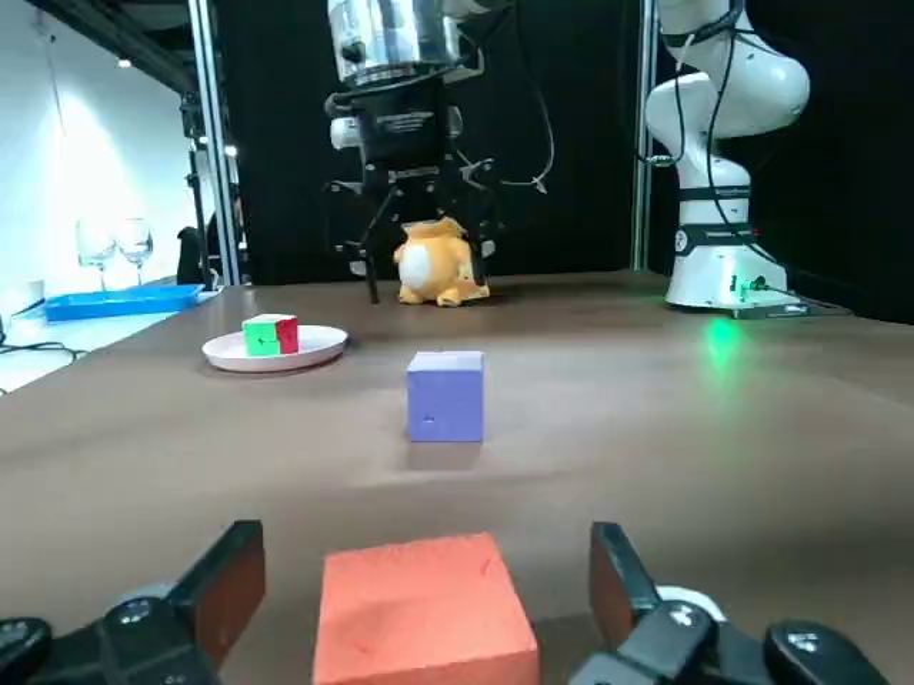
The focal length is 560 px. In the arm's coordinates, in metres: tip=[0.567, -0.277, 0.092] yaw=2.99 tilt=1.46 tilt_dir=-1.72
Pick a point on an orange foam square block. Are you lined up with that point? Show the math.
Orange foam square block: pixel (426, 612)
Where the gripper would land, going straight down: (436, 623)
Gap right in the image ≈ -0.004 m
Gap up in the image ≈ 0.004 m
Image right, in the arm's axes = (cos(yaw), sin(yaw)) = (cos(2.99), sin(2.99)) = (-0.989, 0.151)
Image up, in the arm's axes = (-sin(yaw), cos(yaw)) = (-0.151, -0.989)
Move = gap right × image right + gap up × image up = -0.004 × (-0.989, 0.151) + 0.004 × (-0.151, -0.989) = (0.003, -0.005) m
Target = tip + move = (0.567, -0.277) + (0.003, -0.005) = (0.570, -0.282) m
Length of the move = √(0.003² + (-0.005)²) = 0.006 m
Lined up (within 0.02 m)? 0.006 < 0.02, so yes
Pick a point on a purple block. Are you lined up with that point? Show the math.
Purple block: pixel (443, 378)
Where the gripper would land, going straight down: (436, 623)
Gap right in the image ≈ -0.011 m
Gap up in the image ≈ 0.273 m
Image right, in the arm's axes = (cos(yaw), sin(yaw)) = (cos(2.99), sin(2.99)) = (-0.989, 0.151)
Image up, in the arm's axes = (-sin(yaw), cos(yaw)) = (-0.151, -0.989)
Move = gap right × image right + gap up × image up = -0.011 × (-0.989, 0.151) + 0.273 × (-0.151, -0.989) = (-0.030, -0.272) m
Target = tip + move = (0.567, -0.277) + (-0.030, -0.272) = (0.537, -0.549) m
Length of the move = √((-0.030)² + (-0.272)²) = 0.274 m
Lined up (within 0.02 m)? 0.274 ≥ 0.02, so no
